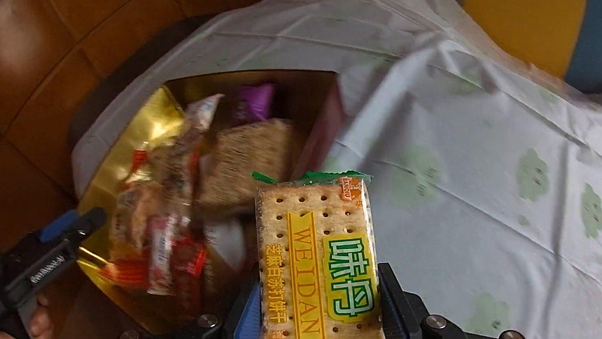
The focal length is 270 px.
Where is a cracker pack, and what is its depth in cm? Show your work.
Pixel: (318, 222)
Opposite edges: (261, 288), (377, 277)
Apparent size = sqrt((377 - 261)^2 + (288 - 277)^2) = 117 px
True size: about 4.5 cm
Depth = focal length * true size / apparent size = 270 * 4.5 / 117 = 10.4 cm
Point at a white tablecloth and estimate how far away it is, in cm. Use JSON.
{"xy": [526, 196], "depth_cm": 20.9}
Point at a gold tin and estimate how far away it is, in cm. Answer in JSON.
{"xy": [149, 120], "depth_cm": 32.6}
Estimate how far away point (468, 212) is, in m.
0.211
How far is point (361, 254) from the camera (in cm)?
10.4
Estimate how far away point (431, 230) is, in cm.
20.9
